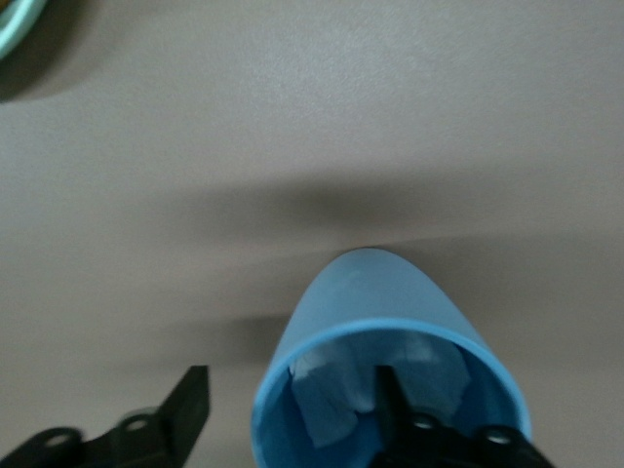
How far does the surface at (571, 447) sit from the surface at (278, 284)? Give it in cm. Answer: About 20 centimeters, straight-line.
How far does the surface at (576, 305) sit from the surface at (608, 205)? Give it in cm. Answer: About 6 centimeters, straight-line.
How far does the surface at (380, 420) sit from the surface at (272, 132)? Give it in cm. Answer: About 14 centimeters, straight-line.
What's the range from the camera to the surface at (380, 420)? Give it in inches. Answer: Close to 5 inches.
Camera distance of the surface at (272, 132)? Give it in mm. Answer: I'd estimate 190 millimeters.
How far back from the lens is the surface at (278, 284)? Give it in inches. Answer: That's 8 inches.
